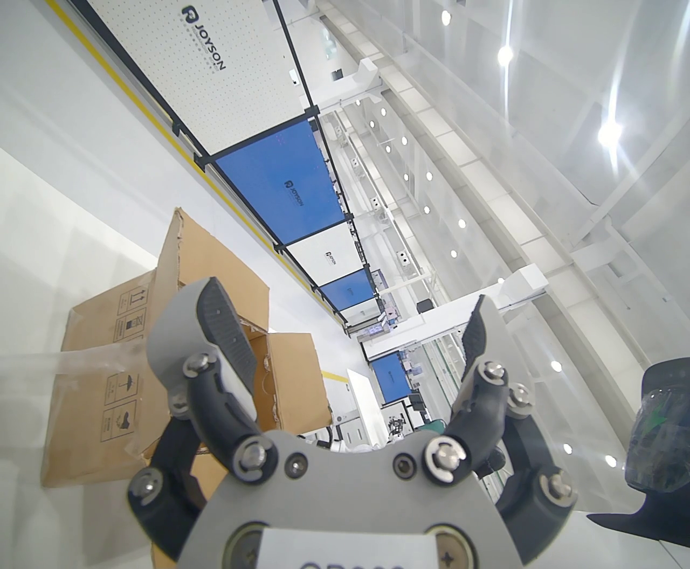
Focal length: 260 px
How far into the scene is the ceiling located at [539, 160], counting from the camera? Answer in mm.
About 4747 mm
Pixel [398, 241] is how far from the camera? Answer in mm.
About 7838 mm
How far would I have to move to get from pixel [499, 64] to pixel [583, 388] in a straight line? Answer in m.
About 6.601 m
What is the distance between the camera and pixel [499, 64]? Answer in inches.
About 180.1 in
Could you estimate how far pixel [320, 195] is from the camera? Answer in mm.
About 3078 mm
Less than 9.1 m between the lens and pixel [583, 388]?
Yep
